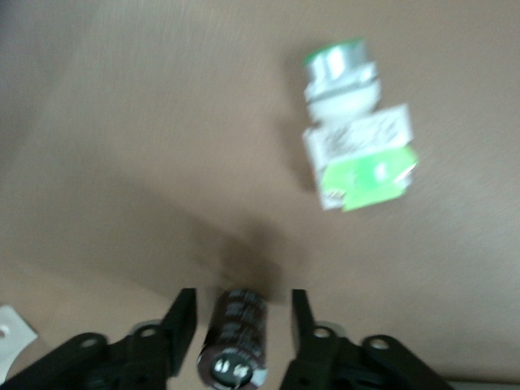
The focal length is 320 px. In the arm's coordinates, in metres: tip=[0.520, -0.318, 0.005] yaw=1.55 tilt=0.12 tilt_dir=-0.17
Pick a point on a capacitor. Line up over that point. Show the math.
Capacitor: pixel (236, 341)
Going straight down, the gripper lands at: (242, 317)
Offset right in the image ≈ -0.001 m
Offset up in the image ≈ 0.008 m, after correcting for the viewing angle (in raw pixels, the point is below the landing spot)
Image right, in the arm's axes = (cos(yaw), sin(yaw)) = (cos(1.55), sin(1.55)) = (0.021, 1.000)
Image up, in the arm's axes = (-sin(yaw), cos(yaw)) = (-1.000, 0.021)
Move = offset right × image right + offset up × image up = -0.001 × (0.021, 1.000) + 0.008 × (-1.000, 0.021) = (-0.008, -0.001) m
New position = tip + move = (0.520, -0.318) + (-0.008, -0.001) = (0.512, -0.319) m
Distance to move = √((-0.008)² + (-0.001)²) = 0.008 m
Lined up to begin with (within 0.02 m)? 0.008 < 0.02, so yes
